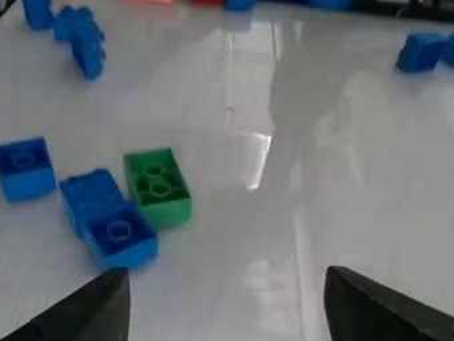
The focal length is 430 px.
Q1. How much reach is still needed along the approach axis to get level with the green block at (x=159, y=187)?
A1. Roughly 15.4 cm ahead of the tips.

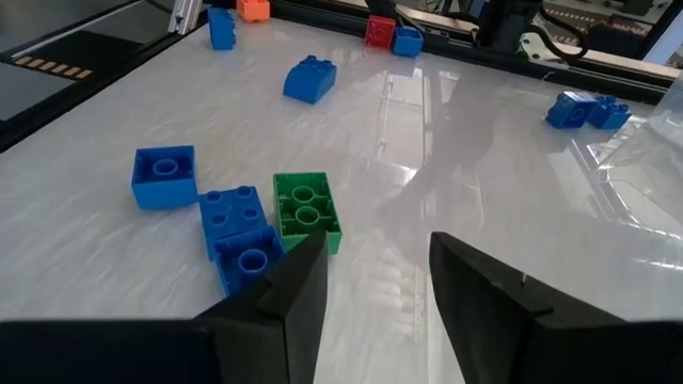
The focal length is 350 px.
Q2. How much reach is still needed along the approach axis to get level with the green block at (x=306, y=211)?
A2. Roughly 7.6 cm ahead of the tips.

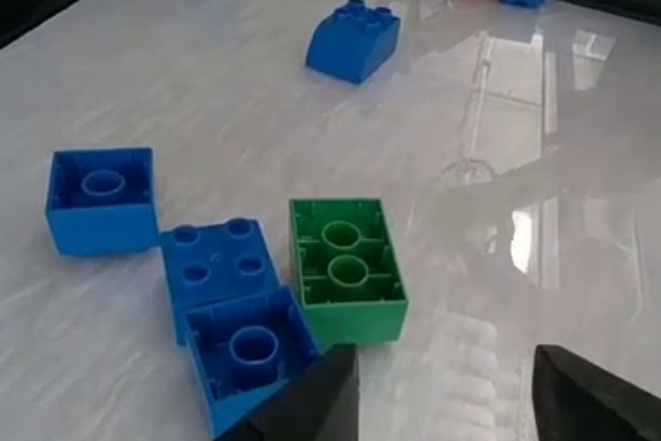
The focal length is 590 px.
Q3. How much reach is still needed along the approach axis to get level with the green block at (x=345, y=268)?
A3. Roughly 7.8 cm ahead of the tips.

